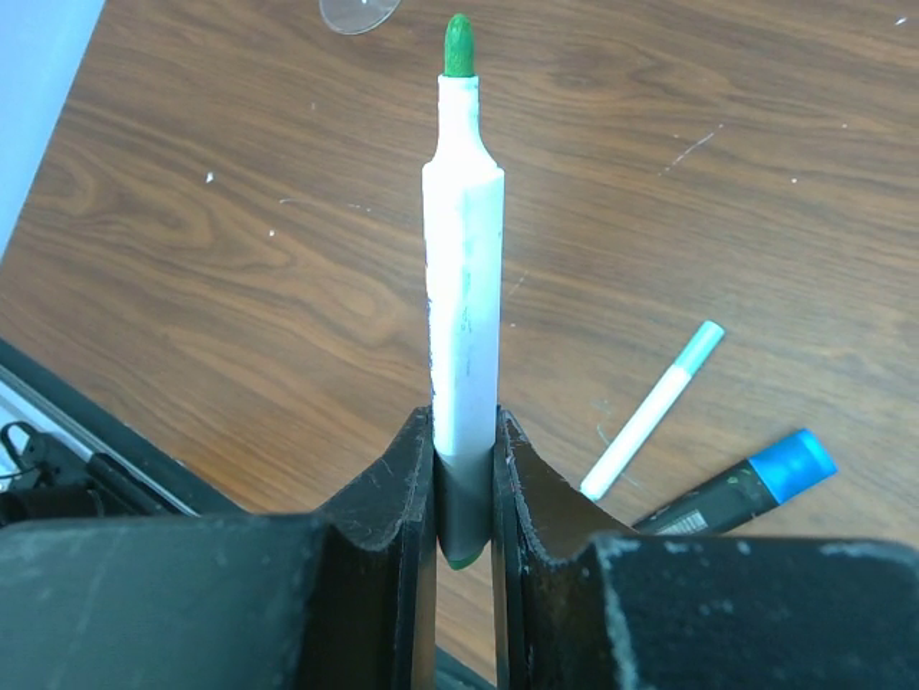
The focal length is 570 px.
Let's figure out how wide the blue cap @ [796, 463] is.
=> I'd put it at 1.3 inches.
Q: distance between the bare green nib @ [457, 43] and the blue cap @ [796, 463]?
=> Around 10.9 inches.
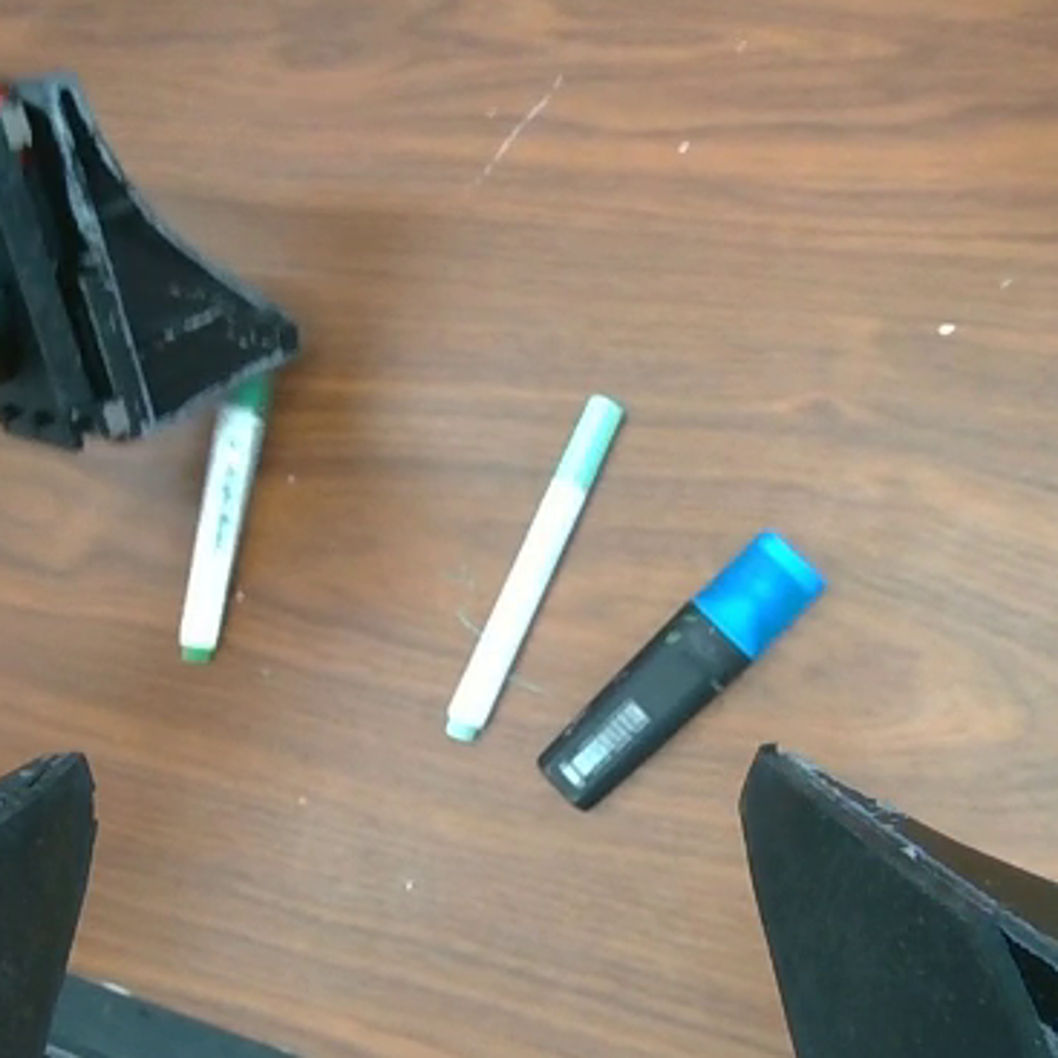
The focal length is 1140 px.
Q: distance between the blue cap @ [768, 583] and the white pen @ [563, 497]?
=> Around 2.9 inches.
